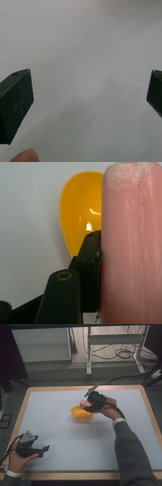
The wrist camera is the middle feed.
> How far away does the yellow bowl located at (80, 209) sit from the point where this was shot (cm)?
The yellow bowl located at (80, 209) sits about 17.1 centimetres away.
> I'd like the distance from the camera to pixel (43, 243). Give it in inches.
8.0 inches or so.
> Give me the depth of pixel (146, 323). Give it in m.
I'd say 0.070 metres.
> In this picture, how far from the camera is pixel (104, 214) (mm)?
Maybe 80 millimetres.
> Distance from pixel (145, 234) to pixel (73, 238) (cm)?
Roughly 8.5 centimetres.
